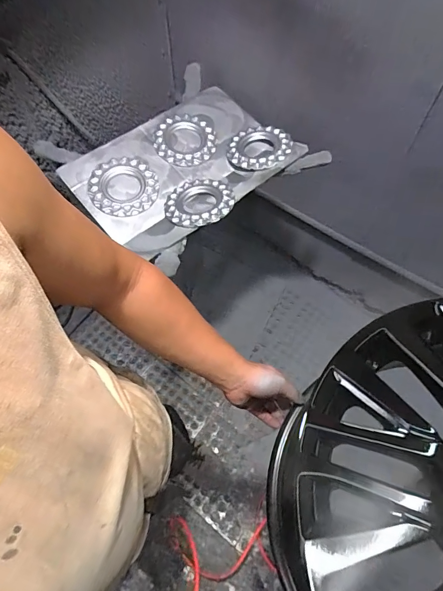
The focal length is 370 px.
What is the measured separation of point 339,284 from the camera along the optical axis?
1568 millimetres

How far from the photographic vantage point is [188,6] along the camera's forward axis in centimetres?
111.4

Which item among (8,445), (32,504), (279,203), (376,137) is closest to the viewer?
(8,445)

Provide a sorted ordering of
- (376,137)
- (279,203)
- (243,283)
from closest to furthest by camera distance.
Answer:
(376,137)
(279,203)
(243,283)

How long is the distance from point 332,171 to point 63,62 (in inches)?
34.20

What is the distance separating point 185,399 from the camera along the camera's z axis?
4.570 feet

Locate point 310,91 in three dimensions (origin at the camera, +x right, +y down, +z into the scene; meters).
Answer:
(0.275, -0.629, 1.137)

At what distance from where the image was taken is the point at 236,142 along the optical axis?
0.981 metres

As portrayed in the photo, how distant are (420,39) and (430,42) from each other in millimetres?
21

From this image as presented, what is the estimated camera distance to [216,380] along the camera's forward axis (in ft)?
1.840

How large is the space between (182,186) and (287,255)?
829 millimetres

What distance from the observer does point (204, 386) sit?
140.8 cm

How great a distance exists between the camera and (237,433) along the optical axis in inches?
52.02

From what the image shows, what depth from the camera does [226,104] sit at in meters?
1.064

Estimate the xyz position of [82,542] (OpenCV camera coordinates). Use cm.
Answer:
(-11.0, 19.5, 29.1)

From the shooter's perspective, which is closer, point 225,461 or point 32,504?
point 32,504

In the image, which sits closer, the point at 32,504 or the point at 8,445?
the point at 8,445

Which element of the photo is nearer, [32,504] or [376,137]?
[32,504]

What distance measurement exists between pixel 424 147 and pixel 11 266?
3.668ft

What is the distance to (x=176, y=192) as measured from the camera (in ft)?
2.995

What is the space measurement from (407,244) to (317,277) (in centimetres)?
44.4

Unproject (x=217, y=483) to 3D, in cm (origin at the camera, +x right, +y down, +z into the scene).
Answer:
(-1.3, 63.4, 124.0)

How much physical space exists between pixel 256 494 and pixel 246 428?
21.0 centimetres
